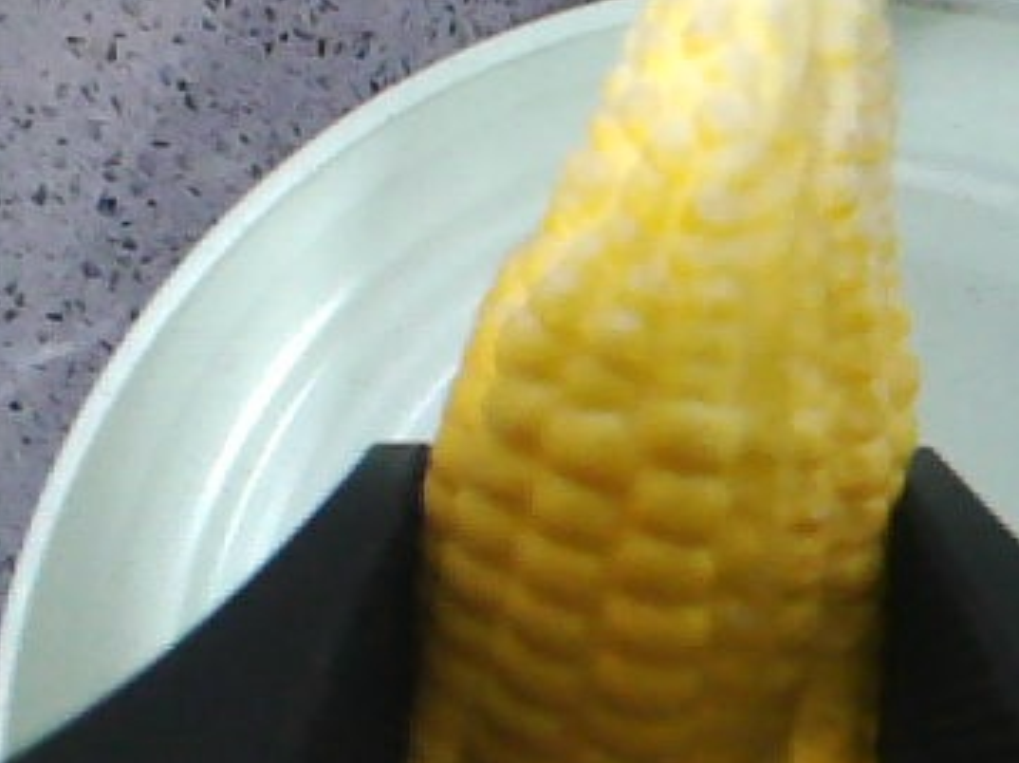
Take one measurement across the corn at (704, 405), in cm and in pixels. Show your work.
True size ≈ 3.5 cm
Edges: (454, 389), (912, 419)
Size in pixels = √((912 − 454)² + (419 − 389)²) = 459 px
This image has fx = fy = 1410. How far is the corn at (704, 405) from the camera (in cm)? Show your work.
Distance = focal length × true size ÷ size in pixels = 1410 × 3.5 ÷ 459 = 10.8 cm
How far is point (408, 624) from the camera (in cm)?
10.3
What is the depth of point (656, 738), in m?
0.102
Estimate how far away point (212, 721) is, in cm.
7.6
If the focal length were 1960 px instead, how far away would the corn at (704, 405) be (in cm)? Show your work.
Distance = focal length × true size ÷ size in pixels = 1960 × 3.5 ÷ 459 = 14.9 cm
